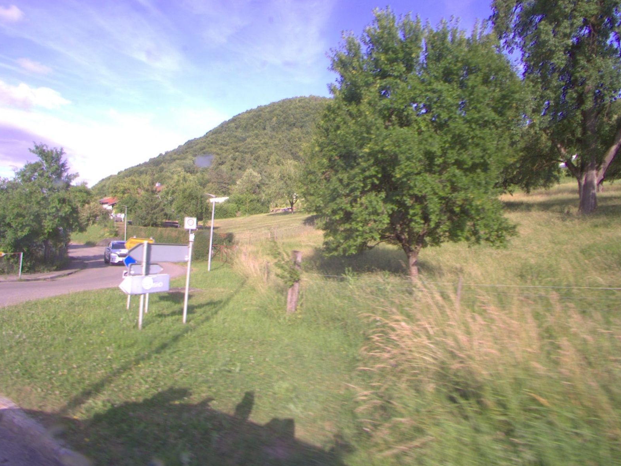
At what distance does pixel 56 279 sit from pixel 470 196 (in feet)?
58.8

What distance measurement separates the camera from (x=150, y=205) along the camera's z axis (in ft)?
144

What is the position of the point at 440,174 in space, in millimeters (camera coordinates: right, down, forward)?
(3621, -1558, 10905)

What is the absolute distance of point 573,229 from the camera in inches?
743

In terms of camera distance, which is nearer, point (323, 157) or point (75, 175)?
point (323, 157)

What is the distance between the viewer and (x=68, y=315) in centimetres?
708

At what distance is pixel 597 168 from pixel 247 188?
2493 inches

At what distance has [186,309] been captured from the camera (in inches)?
369

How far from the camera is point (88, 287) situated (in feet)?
44.5

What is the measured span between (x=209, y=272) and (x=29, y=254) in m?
9.07

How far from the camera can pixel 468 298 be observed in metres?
8.36

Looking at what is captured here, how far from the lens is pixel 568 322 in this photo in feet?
19.7

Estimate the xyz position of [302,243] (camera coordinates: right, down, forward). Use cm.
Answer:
(-61, 74, 2919)

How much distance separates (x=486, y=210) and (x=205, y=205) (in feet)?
122

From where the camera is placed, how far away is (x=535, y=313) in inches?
281

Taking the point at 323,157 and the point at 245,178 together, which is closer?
the point at 323,157

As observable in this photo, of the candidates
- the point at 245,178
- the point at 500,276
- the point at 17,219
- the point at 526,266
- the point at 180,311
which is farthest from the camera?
the point at 245,178

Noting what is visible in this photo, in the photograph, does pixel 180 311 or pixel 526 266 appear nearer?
pixel 180 311

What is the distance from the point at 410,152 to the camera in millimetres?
9264

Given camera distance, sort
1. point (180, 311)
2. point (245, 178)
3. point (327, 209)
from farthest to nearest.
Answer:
point (245, 178), point (327, 209), point (180, 311)

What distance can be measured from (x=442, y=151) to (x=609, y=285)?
5.19 meters

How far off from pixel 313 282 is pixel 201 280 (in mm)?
6611

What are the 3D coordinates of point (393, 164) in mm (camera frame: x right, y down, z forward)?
(2408, -1909, 11286)
